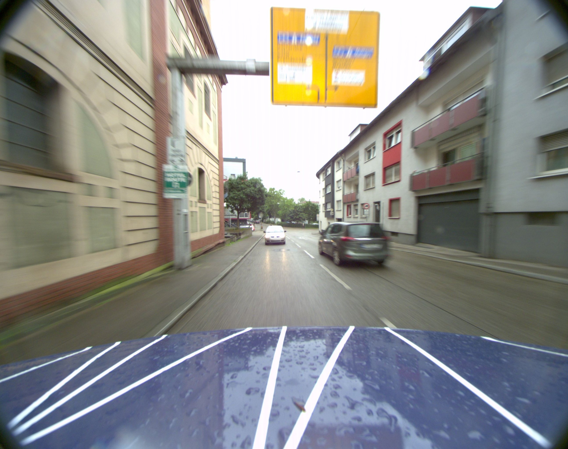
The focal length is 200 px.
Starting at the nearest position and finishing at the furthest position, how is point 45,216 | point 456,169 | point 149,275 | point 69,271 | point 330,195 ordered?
point 45,216 → point 69,271 → point 149,275 → point 456,169 → point 330,195

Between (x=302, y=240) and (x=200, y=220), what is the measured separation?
41.0 feet

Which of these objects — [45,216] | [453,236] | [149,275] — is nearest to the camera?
[45,216]

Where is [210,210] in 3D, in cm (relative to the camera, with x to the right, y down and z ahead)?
(-422, -90, 1131)

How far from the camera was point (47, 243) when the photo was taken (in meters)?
3.28

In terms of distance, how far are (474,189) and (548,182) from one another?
2483 mm

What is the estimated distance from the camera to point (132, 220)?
522 centimetres

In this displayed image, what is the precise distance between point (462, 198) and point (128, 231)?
13850 millimetres

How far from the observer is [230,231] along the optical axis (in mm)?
25326

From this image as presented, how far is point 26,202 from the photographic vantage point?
9.92ft

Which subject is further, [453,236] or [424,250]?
[424,250]

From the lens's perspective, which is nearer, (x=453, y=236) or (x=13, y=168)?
(x=13, y=168)

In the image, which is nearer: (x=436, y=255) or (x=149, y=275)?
(x=149, y=275)

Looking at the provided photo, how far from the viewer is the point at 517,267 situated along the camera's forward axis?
289 inches

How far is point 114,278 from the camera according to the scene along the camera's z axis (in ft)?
15.1

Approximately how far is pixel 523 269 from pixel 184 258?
459 inches

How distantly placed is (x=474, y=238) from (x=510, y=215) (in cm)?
196

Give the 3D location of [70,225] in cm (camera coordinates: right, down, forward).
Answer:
(-393, -3, 365)

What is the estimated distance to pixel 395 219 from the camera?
1495cm

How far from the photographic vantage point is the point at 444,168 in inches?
474

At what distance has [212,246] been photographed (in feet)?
37.0

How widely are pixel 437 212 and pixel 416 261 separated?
4819mm

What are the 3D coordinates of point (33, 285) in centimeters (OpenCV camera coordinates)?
(-391, 92, 310)
